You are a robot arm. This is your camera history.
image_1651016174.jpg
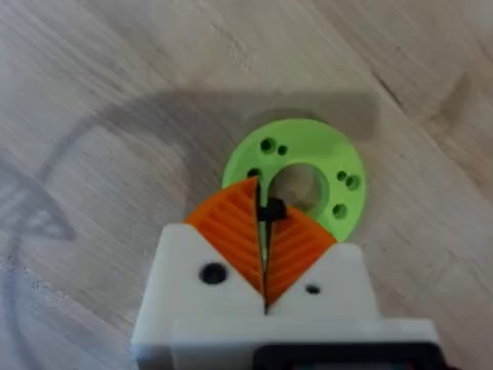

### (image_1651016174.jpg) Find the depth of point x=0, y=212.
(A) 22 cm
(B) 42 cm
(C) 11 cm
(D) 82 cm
(A) 22 cm

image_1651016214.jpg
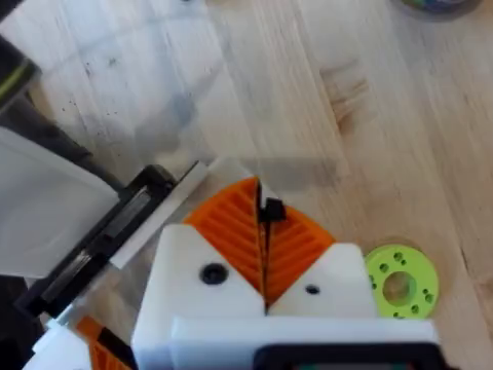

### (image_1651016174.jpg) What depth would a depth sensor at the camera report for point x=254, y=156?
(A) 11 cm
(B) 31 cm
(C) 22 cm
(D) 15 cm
(C) 22 cm

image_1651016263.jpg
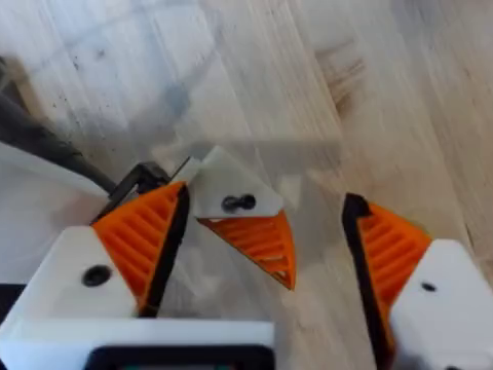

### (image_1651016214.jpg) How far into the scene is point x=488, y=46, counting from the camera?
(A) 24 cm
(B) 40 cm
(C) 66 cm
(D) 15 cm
(B) 40 cm

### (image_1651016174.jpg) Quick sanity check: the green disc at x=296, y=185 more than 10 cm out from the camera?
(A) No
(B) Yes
(B) Yes

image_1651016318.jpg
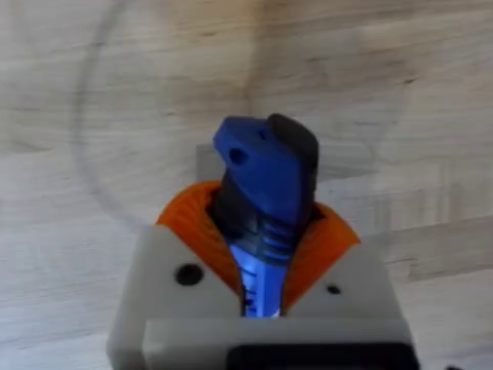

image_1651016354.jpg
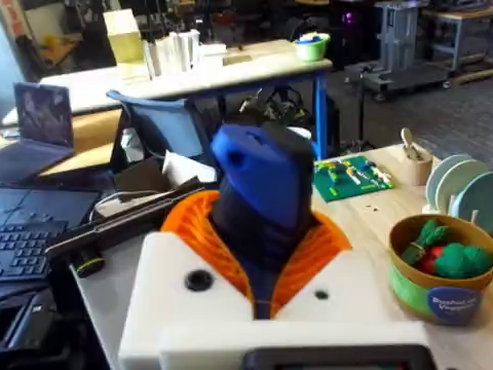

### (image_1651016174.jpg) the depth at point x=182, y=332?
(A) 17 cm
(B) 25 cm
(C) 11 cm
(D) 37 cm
(C) 11 cm

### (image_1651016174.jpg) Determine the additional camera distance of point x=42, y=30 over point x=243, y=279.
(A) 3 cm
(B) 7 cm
(B) 7 cm

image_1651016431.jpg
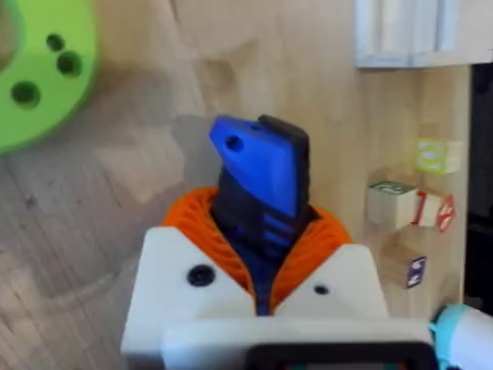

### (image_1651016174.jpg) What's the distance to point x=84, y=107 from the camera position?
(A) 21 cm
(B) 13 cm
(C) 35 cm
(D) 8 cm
(A) 21 cm

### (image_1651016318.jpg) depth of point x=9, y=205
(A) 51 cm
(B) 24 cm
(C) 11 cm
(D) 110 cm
(B) 24 cm

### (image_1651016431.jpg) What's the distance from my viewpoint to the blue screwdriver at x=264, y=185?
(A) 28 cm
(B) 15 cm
(B) 15 cm

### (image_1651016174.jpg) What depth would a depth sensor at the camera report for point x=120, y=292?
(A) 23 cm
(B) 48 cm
(A) 23 cm

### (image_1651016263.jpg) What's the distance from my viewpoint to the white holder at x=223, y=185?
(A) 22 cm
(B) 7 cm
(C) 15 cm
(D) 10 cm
(A) 22 cm

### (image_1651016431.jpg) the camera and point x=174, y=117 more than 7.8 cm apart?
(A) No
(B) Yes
(B) Yes

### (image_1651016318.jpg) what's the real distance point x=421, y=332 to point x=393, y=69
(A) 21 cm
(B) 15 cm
(A) 21 cm

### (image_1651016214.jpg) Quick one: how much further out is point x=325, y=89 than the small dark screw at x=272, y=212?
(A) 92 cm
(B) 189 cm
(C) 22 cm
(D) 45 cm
(C) 22 cm

